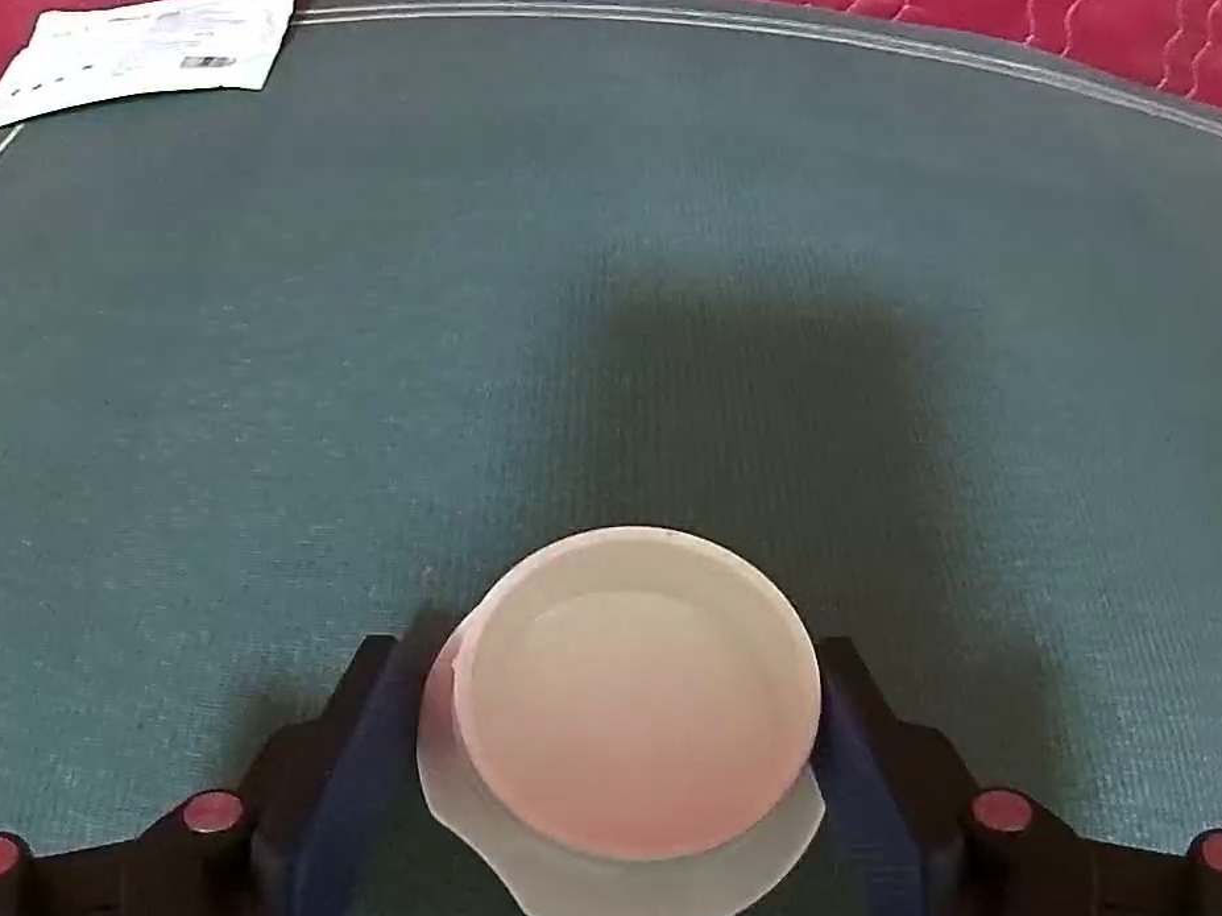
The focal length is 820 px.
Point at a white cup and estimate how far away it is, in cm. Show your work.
Position in the image: (634, 676)
Edge pixels: (454, 695), (819, 695)
Size in pixels = 819 − 454 = 365 px
True size ≈ 4.7 cm
Distance = focal length × true size ÷ size in pixels = 820 × 4.7 ÷ 365 = 10.6 cm
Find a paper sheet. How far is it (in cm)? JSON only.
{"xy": [216, 40], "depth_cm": 26.6}
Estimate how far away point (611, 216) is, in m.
0.209
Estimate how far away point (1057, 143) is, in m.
0.279
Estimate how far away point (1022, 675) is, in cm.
13.1
